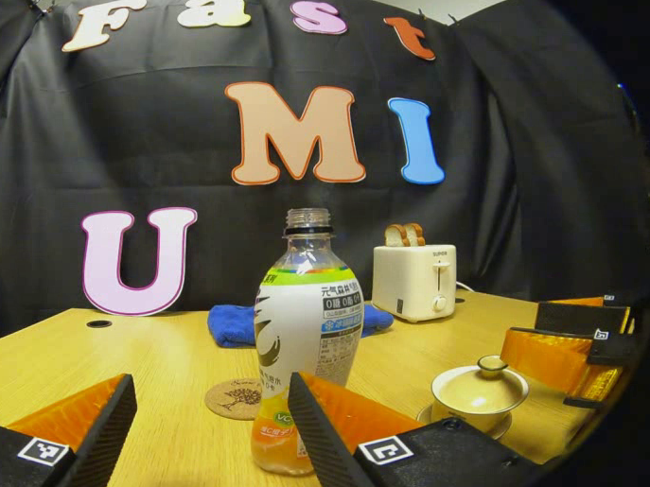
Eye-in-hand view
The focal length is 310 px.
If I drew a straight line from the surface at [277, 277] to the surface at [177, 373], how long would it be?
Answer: The 3D distance between the surface at [277, 277] and the surface at [177, 373] comes to 26.3 centimeters.
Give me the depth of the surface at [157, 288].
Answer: The surface at [157, 288] sits 59.0 centimeters from the camera.
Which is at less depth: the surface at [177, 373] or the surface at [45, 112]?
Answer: Of the two, the surface at [177, 373] and the surface at [45, 112], the one nearest the camera is the surface at [177, 373].
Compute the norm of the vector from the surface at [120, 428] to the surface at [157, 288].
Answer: The distance from the surface at [120, 428] to the surface at [157, 288] is 59.2 centimeters.
